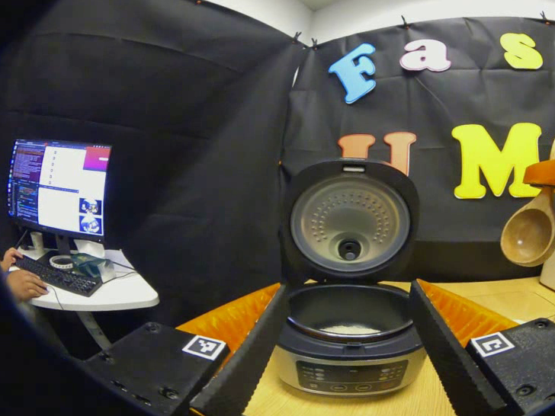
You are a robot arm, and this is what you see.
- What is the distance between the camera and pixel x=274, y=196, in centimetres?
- 104.8cm
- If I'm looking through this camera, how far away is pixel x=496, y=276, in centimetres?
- 53.0cm
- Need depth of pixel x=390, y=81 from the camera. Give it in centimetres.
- 77.9cm
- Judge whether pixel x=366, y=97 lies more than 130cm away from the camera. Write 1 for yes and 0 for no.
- 0
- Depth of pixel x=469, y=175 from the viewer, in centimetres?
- 58.0cm
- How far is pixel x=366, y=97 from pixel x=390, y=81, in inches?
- 5.1in
